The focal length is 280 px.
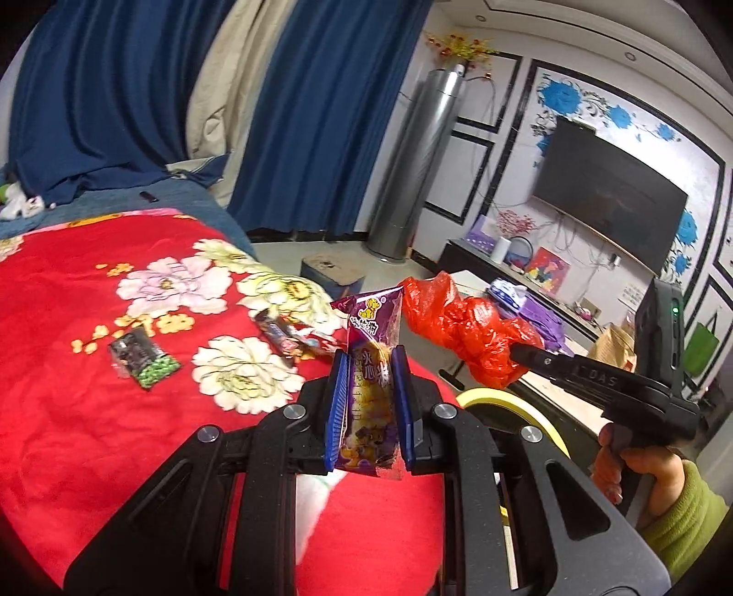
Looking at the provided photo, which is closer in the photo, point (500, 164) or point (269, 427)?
point (269, 427)

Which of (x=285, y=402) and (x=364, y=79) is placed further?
(x=364, y=79)

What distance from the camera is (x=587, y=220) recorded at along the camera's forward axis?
1577 millimetres

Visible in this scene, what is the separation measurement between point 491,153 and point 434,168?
535mm

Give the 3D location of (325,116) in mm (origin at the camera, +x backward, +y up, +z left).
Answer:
(-1697, 1232, 287)

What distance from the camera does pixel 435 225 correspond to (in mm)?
2532

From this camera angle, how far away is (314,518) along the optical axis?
5.33 inches

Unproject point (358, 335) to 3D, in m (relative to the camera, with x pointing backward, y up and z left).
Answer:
(-0.116, -0.018, 0.003)

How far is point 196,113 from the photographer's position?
104.6 centimetres

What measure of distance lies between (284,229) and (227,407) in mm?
1961

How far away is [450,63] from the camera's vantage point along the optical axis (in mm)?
1865

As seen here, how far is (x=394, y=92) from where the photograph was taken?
1.85 metres

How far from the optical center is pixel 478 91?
198.1cm

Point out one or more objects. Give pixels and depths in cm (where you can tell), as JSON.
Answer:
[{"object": "TV", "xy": [609, 197]}, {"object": "purple snack wrapper", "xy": [372, 367], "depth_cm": 11.2}, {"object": "red wrapper", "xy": [318, 343], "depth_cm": 31.9}, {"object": "red flowered blanket", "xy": [68, 358]}]

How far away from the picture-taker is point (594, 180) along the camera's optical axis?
146.8 cm

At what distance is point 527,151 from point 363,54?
1512 millimetres

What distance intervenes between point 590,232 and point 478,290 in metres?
1.33

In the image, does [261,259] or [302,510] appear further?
[261,259]
